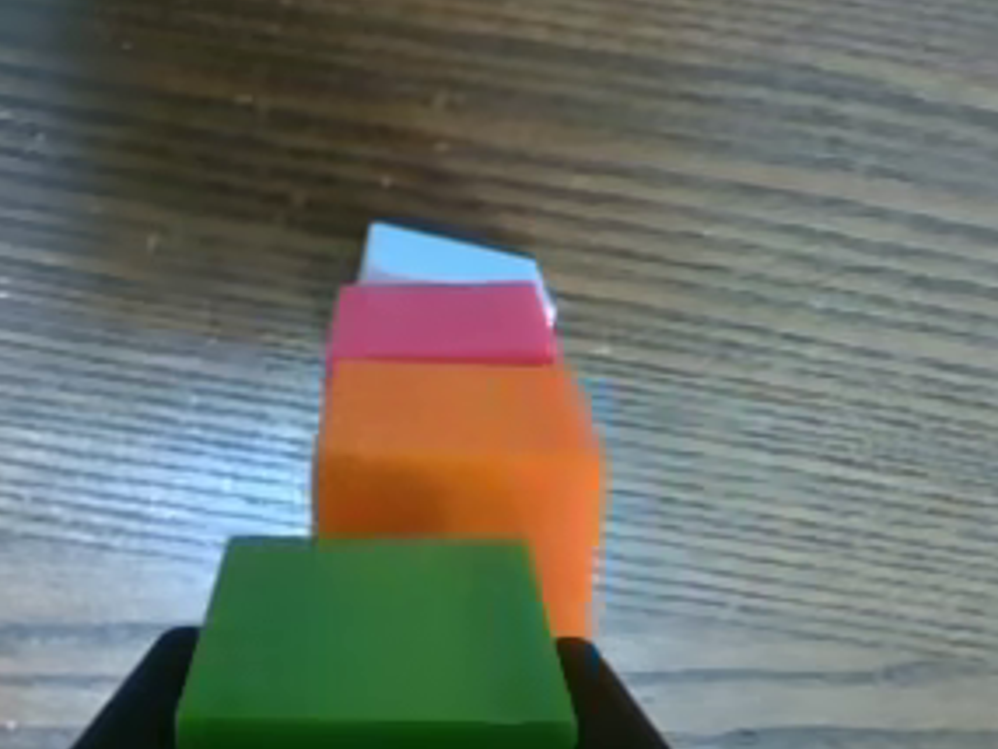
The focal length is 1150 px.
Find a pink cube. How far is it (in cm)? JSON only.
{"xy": [400, 320], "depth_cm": 13.4}
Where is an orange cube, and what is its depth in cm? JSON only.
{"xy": [456, 456], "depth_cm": 10.4}
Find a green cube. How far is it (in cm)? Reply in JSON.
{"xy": [379, 722], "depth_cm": 7.9}
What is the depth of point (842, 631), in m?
0.192
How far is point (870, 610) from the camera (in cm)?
19.1
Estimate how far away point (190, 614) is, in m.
0.194
